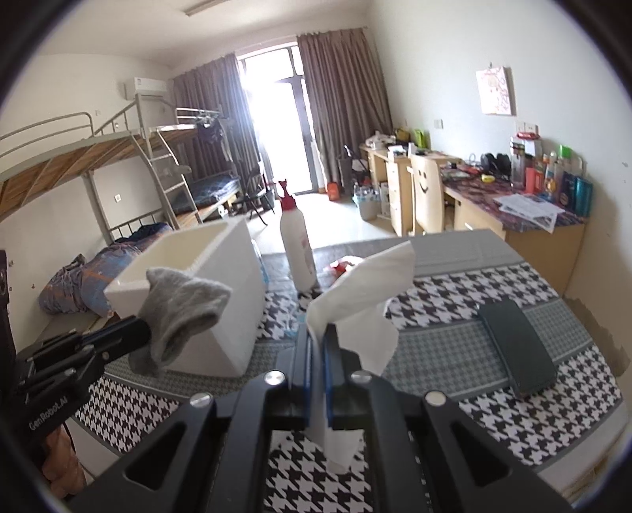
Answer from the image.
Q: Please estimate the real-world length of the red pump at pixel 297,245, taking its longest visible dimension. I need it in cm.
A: 19.3 centimetres
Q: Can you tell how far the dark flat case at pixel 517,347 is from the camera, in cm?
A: 21.9 centimetres
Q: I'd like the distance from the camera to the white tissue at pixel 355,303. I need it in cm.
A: 11.6 centimetres
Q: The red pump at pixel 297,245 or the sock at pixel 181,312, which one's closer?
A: the sock
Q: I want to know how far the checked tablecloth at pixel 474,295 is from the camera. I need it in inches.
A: 13.3 inches
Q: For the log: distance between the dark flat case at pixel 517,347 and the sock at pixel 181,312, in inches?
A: 14.1 inches
